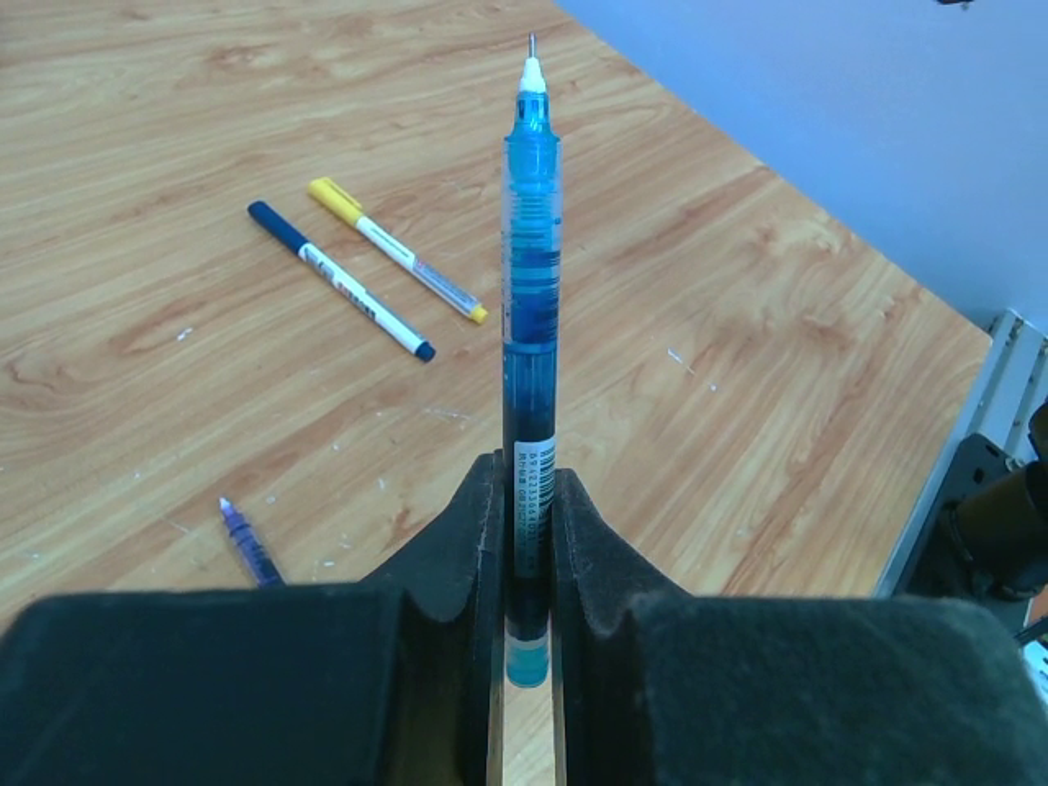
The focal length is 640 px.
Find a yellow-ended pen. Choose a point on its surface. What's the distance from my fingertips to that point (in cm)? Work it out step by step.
Where the fingertips would meet: at (530, 478), depth: about 14.9 cm
Yellow-ended pen: at (325, 189), depth: about 39.6 cm
Forward = object depth - fingertip depth = 39.6 - 14.9 = 24.7 cm
Right of the fingertips: about -12.9 cm
Down from the fingertips: about -14.9 cm
Straight-line distance = sqrt(forward^2 + right^2 + down^2) = sqrt(24.7^2 + (-12.9)^2 + (-14.9)^2) = 31.6 cm
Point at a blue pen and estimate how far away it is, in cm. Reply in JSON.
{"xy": [259, 212], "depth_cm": 36.9}
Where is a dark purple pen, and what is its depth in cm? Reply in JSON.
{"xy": [256, 557], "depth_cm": 26.5}
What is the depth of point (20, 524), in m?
0.25
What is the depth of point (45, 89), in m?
0.38
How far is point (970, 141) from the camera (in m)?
0.55
